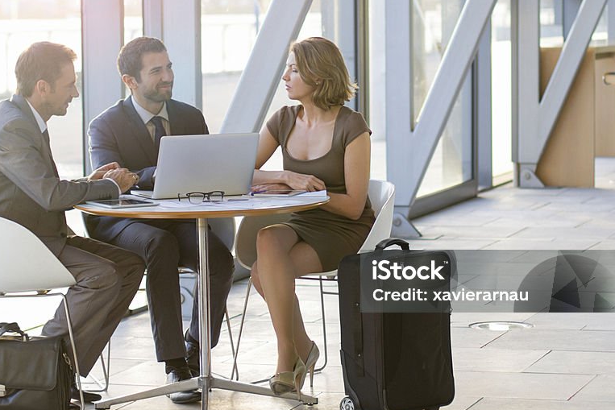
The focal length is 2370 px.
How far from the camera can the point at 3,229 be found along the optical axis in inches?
304

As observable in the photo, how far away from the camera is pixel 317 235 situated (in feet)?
27.1

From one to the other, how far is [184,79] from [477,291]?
201 centimetres

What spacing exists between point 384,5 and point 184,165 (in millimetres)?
8809

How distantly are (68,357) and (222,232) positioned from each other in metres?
1.65

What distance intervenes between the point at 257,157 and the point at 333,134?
51cm

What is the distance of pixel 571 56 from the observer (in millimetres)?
19854

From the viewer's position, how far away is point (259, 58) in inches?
454

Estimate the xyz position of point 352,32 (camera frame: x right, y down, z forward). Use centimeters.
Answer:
(31, -120, 1649)

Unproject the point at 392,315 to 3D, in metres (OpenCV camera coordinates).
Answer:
(0.27, 0.35, 7.46)

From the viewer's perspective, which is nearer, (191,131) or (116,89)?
(191,131)

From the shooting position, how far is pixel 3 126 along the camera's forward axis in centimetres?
776

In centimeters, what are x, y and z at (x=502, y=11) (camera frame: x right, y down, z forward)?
(167, -166, 2035)

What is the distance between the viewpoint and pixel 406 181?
15486 mm

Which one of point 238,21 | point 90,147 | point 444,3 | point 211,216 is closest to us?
point 211,216

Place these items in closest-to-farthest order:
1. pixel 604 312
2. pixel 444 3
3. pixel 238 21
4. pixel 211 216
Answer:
pixel 211 216, pixel 604 312, pixel 238 21, pixel 444 3

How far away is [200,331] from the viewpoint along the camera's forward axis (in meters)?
7.92

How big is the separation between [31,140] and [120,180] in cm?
49

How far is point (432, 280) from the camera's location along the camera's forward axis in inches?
296

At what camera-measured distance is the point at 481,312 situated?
10.9m

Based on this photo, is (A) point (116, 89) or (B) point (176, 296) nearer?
(B) point (176, 296)

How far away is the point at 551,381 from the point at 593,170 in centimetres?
1156

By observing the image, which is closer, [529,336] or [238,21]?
[529,336]
